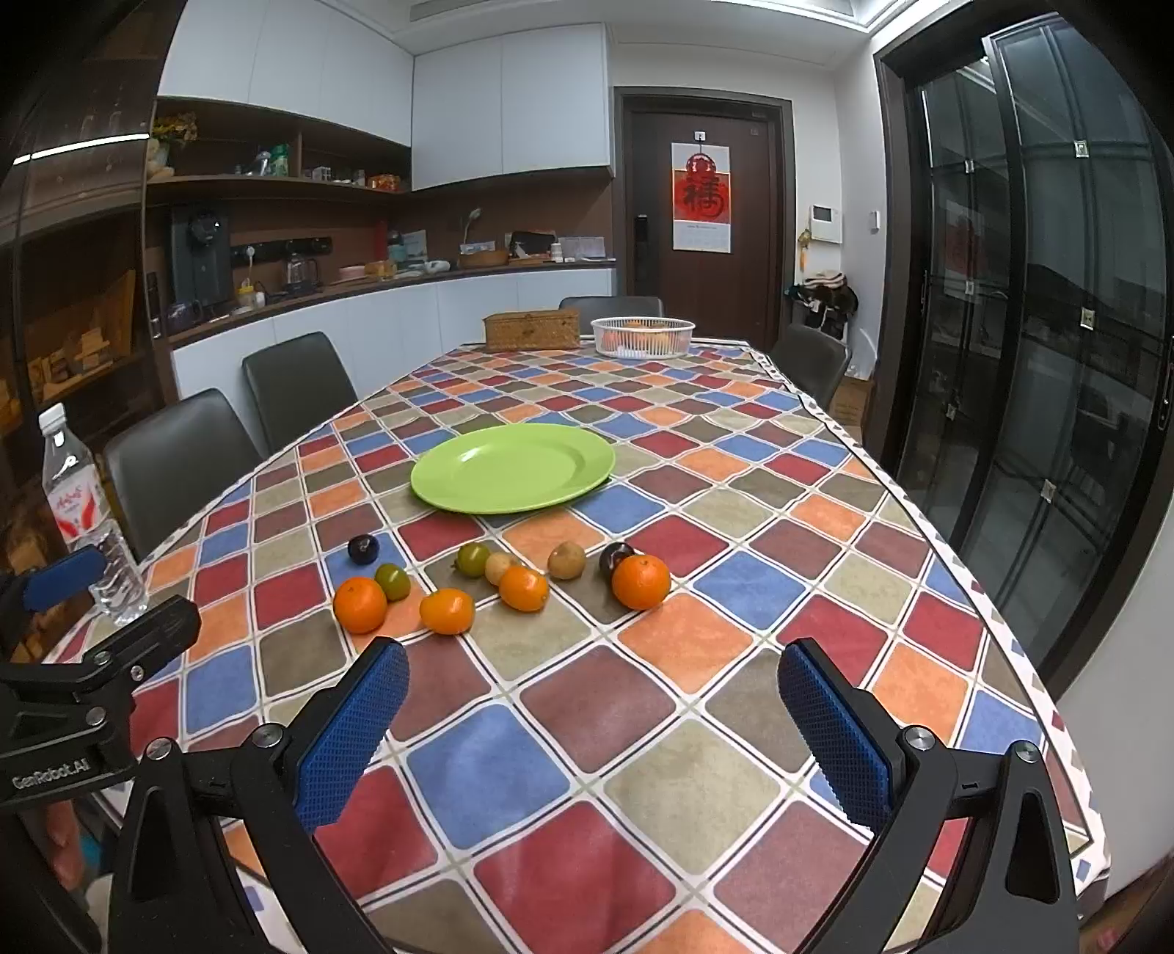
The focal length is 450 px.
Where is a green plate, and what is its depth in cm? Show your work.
Location: (511, 468)
Opposite edges: (411, 483), (613, 454)
Span in the image = √((613 - 411)² + (483 - 454)²) = 204 px
Real span ≈ 21.6 cm
Depth = focal length · real span / span in the image = 450 · 21.6 / 204 = 47.6 cm
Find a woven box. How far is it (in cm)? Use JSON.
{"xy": [511, 329], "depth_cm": 111.9}
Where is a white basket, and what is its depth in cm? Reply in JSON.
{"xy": [617, 336], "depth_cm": 98.1}
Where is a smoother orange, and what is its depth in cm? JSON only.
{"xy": [360, 604], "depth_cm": 26.8}
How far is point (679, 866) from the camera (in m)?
0.15
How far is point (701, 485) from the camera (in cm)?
45.8
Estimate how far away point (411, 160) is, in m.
1.66
